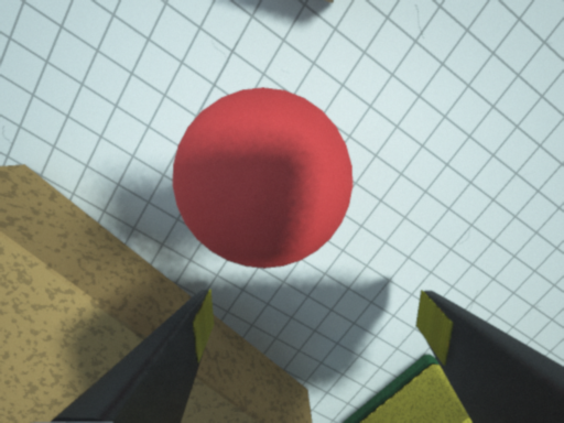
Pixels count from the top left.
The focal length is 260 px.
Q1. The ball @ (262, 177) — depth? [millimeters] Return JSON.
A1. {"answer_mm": 59}

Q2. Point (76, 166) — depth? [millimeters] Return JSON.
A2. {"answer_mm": 112}

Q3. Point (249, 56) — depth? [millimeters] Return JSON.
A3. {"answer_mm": 103}

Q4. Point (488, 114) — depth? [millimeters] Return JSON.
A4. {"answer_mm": 111}

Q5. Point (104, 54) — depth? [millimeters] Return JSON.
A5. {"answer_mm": 102}

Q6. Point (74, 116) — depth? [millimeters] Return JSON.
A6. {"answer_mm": 107}

